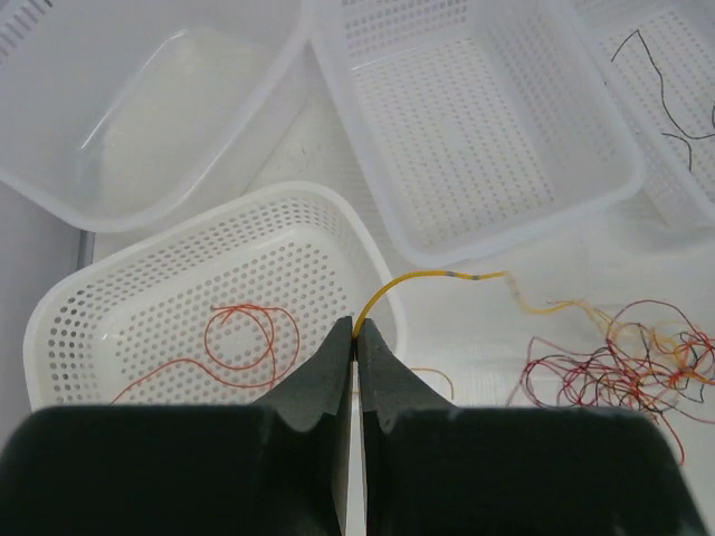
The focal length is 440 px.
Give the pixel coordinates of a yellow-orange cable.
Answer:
[413,275]

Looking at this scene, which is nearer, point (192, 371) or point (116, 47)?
point (192, 371)

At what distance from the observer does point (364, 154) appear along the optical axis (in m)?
0.442

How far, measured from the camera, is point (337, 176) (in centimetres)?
54.7

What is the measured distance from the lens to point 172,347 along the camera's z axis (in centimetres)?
50.7

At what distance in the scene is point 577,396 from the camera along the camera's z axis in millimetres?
471

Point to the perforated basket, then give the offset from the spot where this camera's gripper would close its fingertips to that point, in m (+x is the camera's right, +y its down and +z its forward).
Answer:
(335, 212), offset (-0.014, -0.087, 0.309)

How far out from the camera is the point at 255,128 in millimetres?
439

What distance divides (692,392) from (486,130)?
37.8cm

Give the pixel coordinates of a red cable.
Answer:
[272,347]

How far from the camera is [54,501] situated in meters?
0.029

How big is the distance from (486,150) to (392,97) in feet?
0.457

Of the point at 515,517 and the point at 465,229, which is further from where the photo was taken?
the point at 465,229

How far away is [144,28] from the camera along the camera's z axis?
56.7 cm

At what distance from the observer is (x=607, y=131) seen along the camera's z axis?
0.443 m

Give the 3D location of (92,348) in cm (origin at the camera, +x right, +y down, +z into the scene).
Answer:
(-29.3, 7.9, 49.6)

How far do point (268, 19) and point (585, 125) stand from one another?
15.26 inches

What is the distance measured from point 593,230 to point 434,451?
567 millimetres

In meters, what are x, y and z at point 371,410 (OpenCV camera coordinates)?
(0.003, 0.022, 0.072)

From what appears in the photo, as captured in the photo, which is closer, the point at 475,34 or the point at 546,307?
the point at 546,307
